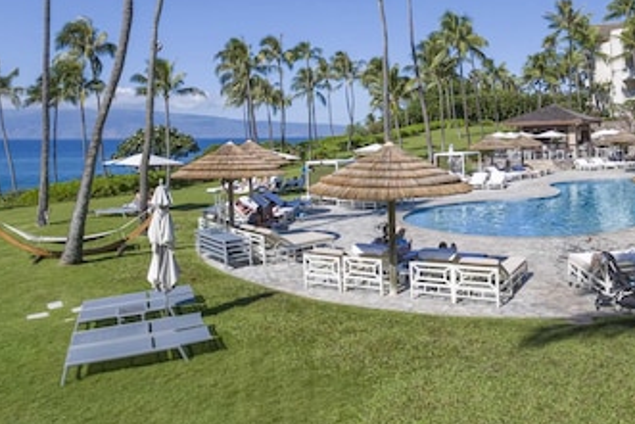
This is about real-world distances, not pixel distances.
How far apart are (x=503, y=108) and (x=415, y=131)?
14.8 m

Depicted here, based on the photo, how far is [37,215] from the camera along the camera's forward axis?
23.4m

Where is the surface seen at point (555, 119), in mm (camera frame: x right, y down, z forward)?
(16409, -6545, 39138)

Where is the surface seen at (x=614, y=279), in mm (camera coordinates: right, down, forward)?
(5105, 1100, 10079)

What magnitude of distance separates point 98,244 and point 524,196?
18075mm

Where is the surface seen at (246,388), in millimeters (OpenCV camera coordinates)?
(-934, 2235, 7490)

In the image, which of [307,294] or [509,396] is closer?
[509,396]

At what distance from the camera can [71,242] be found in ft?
47.6

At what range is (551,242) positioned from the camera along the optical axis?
15626mm

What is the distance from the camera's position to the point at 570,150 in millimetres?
44061

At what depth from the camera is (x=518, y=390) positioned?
7154 mm

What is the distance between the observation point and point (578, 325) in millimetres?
9230

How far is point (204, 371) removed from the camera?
8.07 metres

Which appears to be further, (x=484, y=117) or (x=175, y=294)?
(x=484, y=117)

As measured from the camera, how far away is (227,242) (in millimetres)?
14065

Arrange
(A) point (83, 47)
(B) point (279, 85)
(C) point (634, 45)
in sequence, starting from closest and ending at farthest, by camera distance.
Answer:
(A) point (83, 47)
(C) point (634, 45)
(B) point (279, 85)

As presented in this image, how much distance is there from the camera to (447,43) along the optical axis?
5321 centimetres

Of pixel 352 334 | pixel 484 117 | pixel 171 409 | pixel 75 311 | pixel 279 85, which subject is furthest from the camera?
pixel 484 117

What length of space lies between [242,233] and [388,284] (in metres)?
4.46

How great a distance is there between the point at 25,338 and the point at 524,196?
21.5 meters

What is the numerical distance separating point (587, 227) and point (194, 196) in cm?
1888

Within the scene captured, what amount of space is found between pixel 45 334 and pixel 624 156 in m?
39.0

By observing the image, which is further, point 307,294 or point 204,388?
point 307,294
